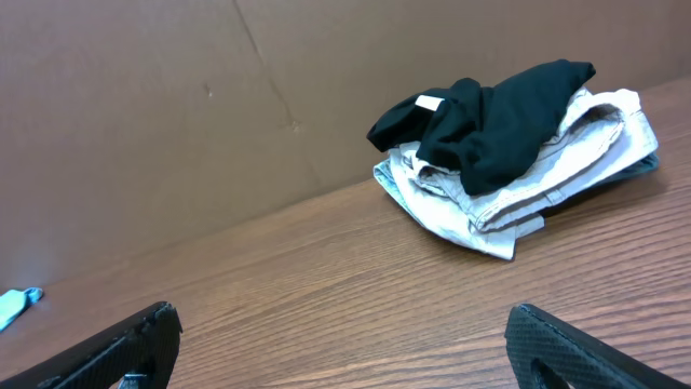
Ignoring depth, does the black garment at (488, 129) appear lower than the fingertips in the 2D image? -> no
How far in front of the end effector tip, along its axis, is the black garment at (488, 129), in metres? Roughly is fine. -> 0.29 m
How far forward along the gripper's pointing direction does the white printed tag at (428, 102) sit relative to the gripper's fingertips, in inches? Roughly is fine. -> 13 in
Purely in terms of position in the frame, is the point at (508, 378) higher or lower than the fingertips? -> lower
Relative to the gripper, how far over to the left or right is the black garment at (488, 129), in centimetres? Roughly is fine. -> 15 cm right
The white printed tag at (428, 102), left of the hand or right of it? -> right
